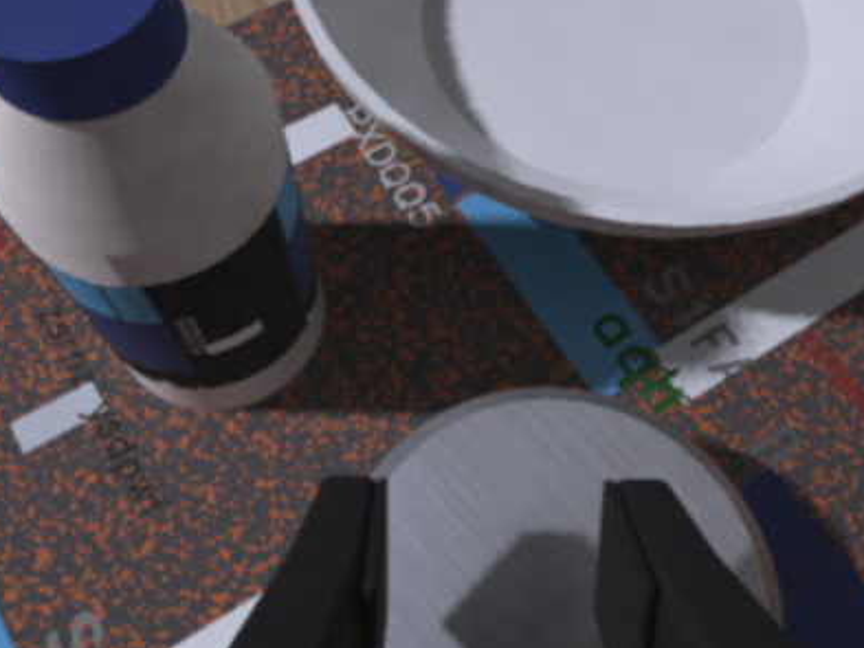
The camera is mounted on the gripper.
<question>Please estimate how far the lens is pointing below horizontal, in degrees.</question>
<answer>66°</answer>
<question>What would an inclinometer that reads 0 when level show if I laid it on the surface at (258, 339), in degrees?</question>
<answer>90°</answer>
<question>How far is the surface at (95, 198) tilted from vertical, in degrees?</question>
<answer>28°</answer>
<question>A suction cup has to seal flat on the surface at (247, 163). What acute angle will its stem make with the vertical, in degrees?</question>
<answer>62°</answer>
